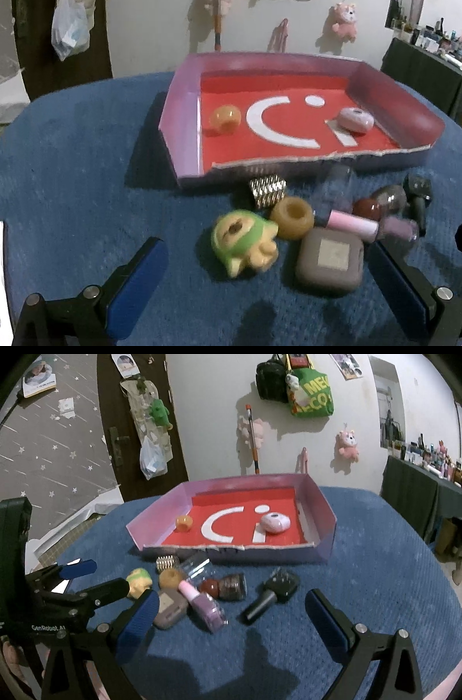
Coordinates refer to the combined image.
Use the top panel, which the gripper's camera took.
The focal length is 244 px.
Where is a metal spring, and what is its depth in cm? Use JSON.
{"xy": [267, 190], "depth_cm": 19.9}
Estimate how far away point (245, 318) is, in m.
0.139
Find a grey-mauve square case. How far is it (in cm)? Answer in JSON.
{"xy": [330, 260], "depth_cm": 15.8}
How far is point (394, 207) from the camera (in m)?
0.203
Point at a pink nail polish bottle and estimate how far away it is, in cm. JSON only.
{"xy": [371, 228], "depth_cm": 17.7}
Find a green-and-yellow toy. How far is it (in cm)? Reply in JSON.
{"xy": [243, 243], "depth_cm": 15.0}
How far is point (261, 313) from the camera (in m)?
0.142
